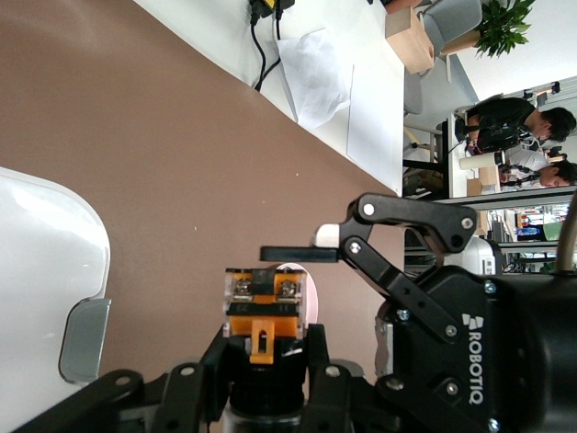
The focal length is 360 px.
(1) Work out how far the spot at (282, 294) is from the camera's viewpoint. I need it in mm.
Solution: That's 131 mm.
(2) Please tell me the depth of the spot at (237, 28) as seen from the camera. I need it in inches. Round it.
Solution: Around 27 in.
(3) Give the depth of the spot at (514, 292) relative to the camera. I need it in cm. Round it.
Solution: 14 cm, roughly.
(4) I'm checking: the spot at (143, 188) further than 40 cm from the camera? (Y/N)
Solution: Y
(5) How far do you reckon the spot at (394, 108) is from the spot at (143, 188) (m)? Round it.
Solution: That's roughly 1.01 m.
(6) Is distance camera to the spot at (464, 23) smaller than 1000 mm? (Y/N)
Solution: N
